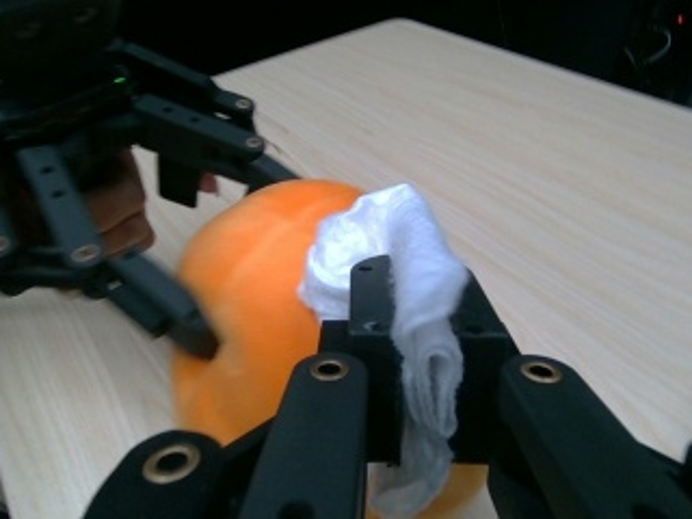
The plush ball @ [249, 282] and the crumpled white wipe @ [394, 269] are 3.5 cm apart.
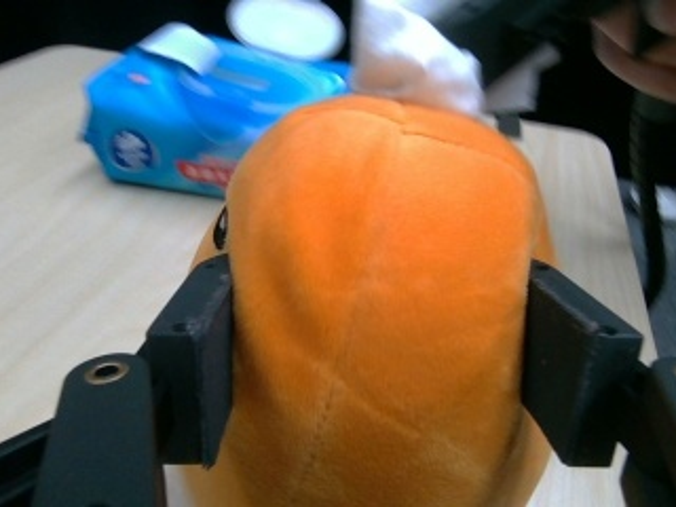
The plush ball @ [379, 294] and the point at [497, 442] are 3.5 cm apart.
